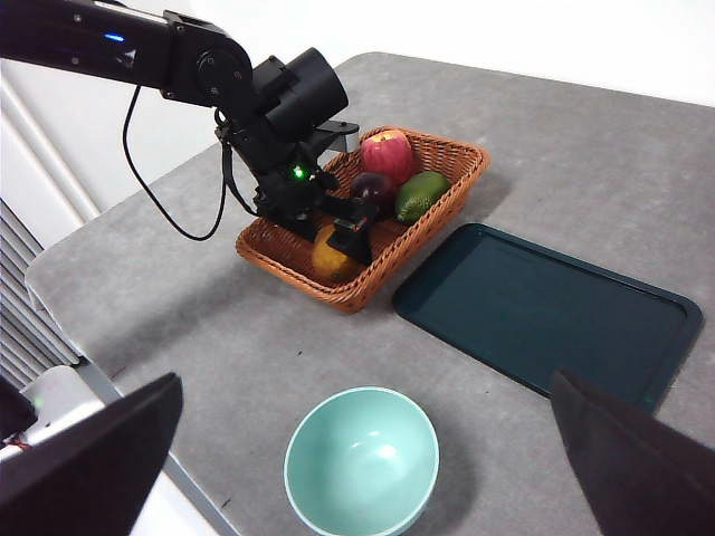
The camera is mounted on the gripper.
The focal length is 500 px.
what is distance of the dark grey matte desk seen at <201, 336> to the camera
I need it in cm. ~58.3cm
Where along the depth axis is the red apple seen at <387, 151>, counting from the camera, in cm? ~64.3cm
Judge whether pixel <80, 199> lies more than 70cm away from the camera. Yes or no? Yes
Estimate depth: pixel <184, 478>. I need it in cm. ~46.6cm
